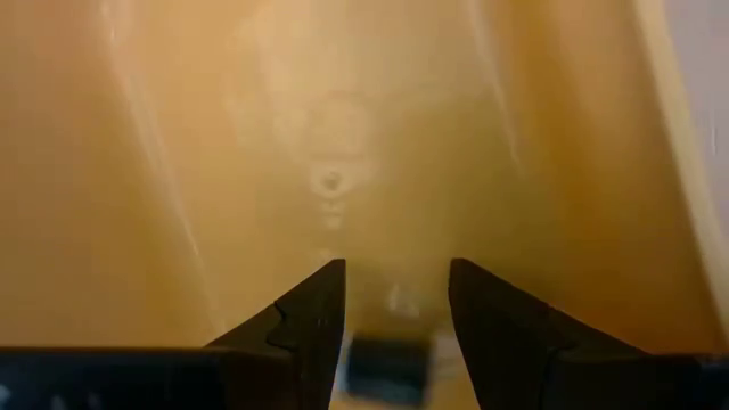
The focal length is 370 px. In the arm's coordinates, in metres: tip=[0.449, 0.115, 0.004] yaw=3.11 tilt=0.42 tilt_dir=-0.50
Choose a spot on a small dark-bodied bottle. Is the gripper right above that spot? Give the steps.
Small dark-bodied bottle: at (387, 367)
Spot straight below the gripper: (403, 271)
Error right in the image: about -0.003 m
Error up in the image: about -0.029 m
Image right, in the arm's axes = (cos(yaw), sin(yaw)) = (cos(3.11), sin(3.11)) = (-1.000, 0.032)
Image up, in the arm's axes = (-sin(yaw), cos(yaw)) = (-0.032, -1.000)
Move = error right * image right + error up * image up = -0.003 * (-1.000, 0.032) + (-0.029) * (-0.032, -1.000) = (0.004, 0.029) m
Target = tip + move = (0.449, 0.115) + (0.004, 0.029) = (0.453, 0.144) m
Length of the move = sqrt(0.004^2 + 0.029^2) = 0.029 m
Lined up (within 0.02 m)? 0.029 >= 0.02, so no
